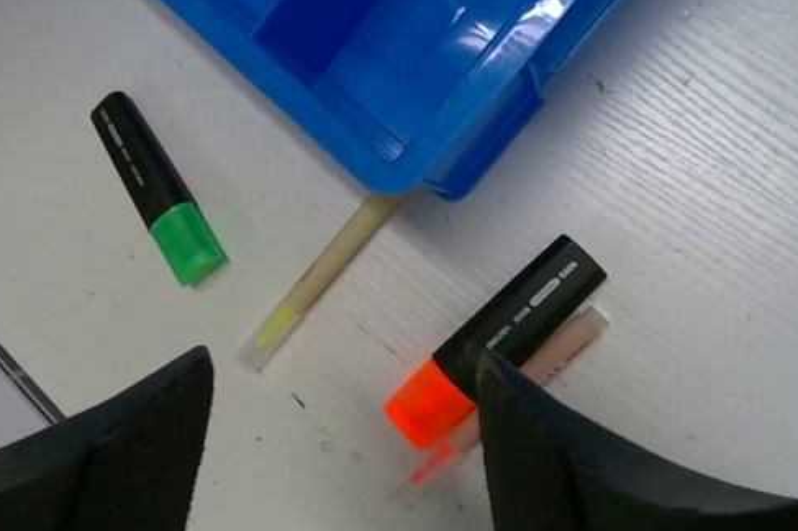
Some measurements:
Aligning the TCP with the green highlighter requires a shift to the left.
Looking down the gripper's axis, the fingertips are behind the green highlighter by 143 millimetres.
